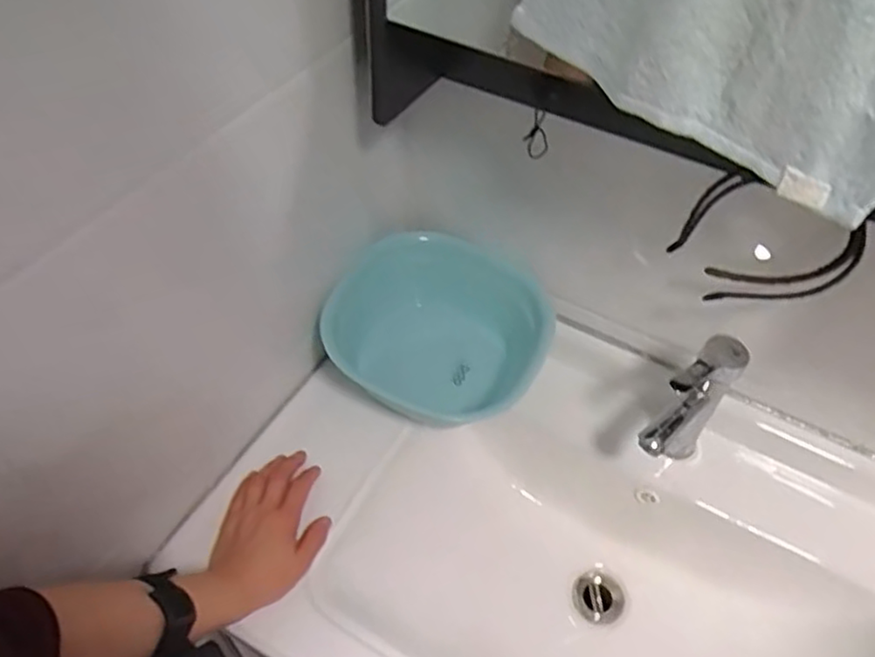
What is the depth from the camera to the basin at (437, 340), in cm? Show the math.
Opposite edges: (343, 275), (534, 379)
True size parallel to the image plane ≈ 25.5 cm
Size in pixels = √((534 - 343)² + (379 - 275)²) = 217 px
Focal length ≈ 670 px
Depth = focal length × true size / size in pixels = 670 × 25.5 / 217 = 78.7 cm
